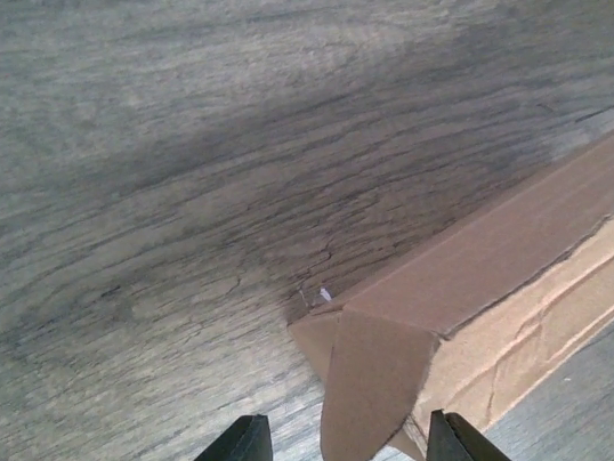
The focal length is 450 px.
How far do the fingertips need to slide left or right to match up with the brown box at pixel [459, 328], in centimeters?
2.1 right
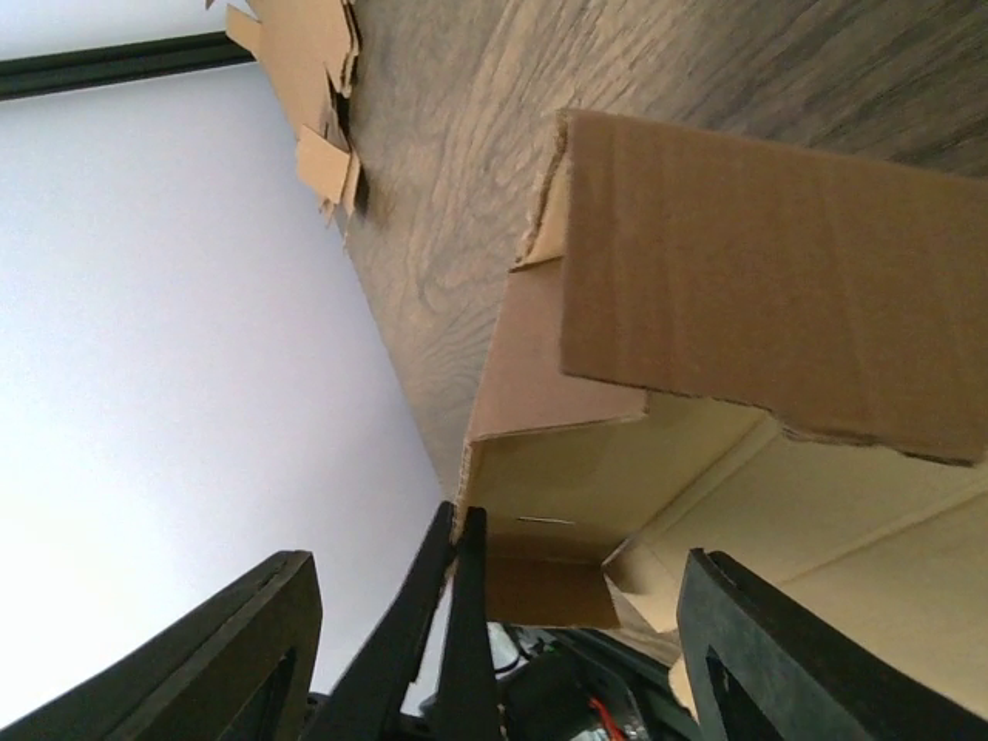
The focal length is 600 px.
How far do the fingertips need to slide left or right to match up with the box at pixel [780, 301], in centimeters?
4.4 right
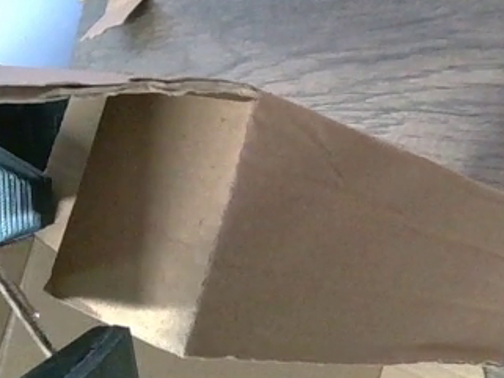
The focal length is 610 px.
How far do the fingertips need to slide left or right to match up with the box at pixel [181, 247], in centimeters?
2.7 left
